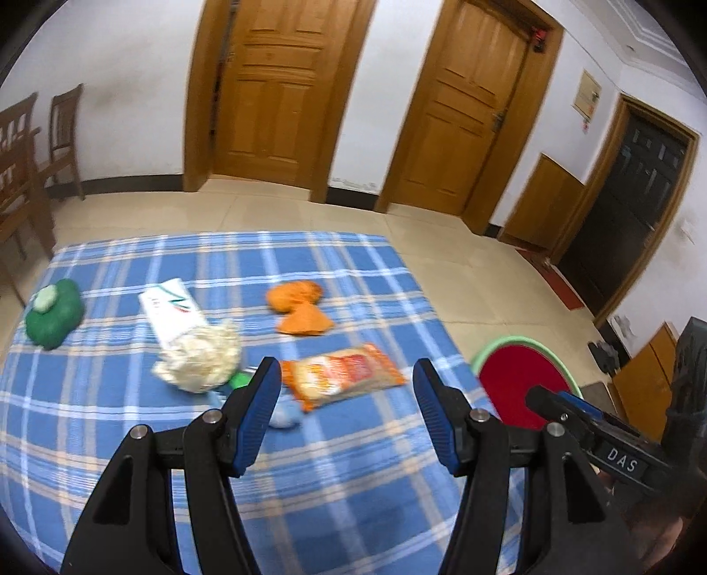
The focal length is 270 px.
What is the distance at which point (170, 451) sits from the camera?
0.06 metres

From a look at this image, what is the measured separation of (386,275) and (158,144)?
5.938ft

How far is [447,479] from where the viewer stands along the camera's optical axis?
179 mm

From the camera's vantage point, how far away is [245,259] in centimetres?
32.4

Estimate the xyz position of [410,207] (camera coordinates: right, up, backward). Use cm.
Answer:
(48.0, 68.2, -206.1)

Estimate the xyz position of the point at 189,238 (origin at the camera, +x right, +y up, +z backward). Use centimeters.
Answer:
(-22.4, 7.5, -32.6)

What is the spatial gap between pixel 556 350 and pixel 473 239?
1.09m

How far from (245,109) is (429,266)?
1612mm

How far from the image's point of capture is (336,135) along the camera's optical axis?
1.43m

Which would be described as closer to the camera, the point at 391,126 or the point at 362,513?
the point at 362,513

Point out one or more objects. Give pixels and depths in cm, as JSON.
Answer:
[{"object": "blue plaid tablecloth", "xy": [345, 477], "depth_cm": 17.1}]

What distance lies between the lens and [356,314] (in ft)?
0.98

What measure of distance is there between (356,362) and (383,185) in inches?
66.53

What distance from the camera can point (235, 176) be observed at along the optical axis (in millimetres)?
1774

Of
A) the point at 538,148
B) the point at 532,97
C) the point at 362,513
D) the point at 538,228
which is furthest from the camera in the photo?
the point at 538,228

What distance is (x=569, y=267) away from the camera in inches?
81.06

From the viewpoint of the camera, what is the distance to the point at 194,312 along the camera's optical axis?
0.22 meters

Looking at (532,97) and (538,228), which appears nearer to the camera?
(532,97)
